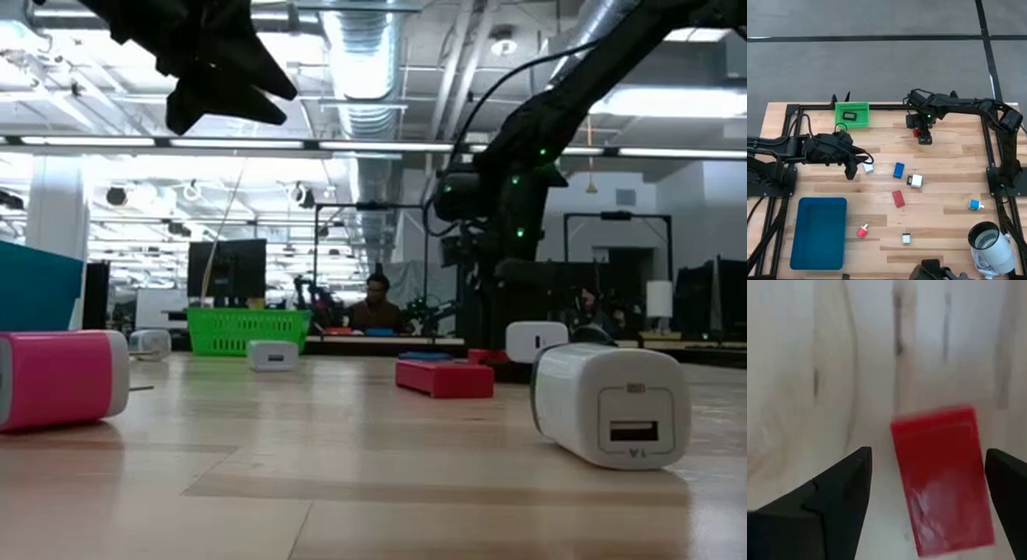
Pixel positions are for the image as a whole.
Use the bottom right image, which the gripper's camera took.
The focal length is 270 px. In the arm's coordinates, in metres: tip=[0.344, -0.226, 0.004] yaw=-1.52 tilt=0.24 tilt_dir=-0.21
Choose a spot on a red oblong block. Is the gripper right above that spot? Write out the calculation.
Red oblong block: at (942, 476)
Going straight down, the gripper lands at: (930, 458)
Offset right in the picture ≈ 0.005 m
Offset up in the picture ≈ -0.007 m
Picture right, in the arm's axes = (cos(yaw), sin(yaw)) = (cos(-1.52), sin(-1.52)) = (0.051, -0.999)
Picture up, in the arm's axes = (-sin(yaw), cos(yaw)) = (0.999, 0.051)
Move = offset right · picture right + offset up · picture up = 0.005 · (0.051, -0.999) + (-0.007) · (0.999, 0.051) = (-0.007, -0.005) m
Target = tip + move = (0.344, -0.226) + (-0.007, -0.005) = (0.337, -0.231) m
Distance to move = √((-0.007)² + (-0.005)²) = 0.009 m
Lined up (within 0.02 m)? 0.009 < 0.02, so yes
